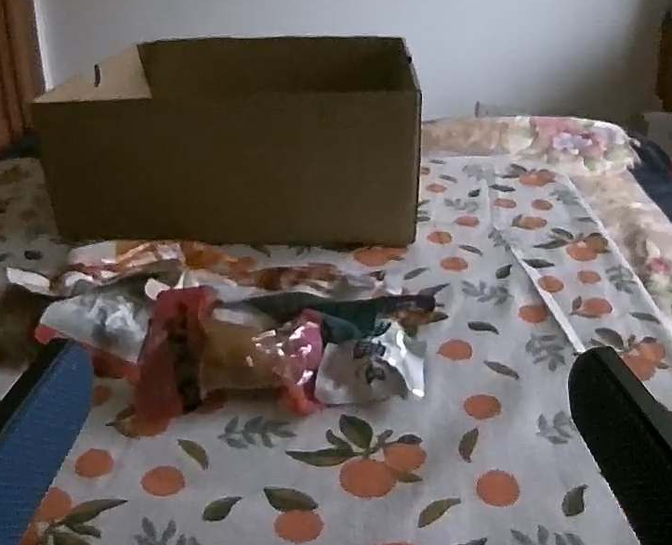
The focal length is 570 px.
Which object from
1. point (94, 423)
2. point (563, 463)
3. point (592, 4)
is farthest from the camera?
point (592, 4)

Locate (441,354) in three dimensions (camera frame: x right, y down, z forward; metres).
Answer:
(0.063, 0.050, 0.339)

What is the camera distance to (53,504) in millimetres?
238

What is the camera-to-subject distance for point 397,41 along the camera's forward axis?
0.572m

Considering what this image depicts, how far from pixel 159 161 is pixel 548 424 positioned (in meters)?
0.325

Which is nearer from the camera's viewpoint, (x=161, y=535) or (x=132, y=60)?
(x=161, y=535)

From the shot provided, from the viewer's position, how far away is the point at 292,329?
12.51 inches

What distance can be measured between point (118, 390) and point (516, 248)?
31.0cm

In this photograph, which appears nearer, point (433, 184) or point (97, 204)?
point (97, 204)

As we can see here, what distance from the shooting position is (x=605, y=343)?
13.24 inches

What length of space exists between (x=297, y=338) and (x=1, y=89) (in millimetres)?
1192

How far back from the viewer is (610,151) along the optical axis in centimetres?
123.1

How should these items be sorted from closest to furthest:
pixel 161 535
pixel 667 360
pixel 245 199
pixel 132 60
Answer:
pixel 161 535, pixel 667 360, pixel 245 199, pixel 132 60

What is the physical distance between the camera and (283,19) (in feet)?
6.513

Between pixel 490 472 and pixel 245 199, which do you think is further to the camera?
pixel 245 199

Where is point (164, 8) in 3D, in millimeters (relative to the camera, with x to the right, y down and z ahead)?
(-672, -1007, 1977)

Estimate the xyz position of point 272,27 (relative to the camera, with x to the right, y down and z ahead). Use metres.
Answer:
(-0.240, -0.917, 2.002)

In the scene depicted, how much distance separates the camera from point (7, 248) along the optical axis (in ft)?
1.460

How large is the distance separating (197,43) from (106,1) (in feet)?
5.814

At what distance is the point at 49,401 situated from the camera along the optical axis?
92 mm

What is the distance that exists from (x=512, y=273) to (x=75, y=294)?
305mm

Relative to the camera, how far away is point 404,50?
0.521 metres

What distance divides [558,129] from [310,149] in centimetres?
110.6
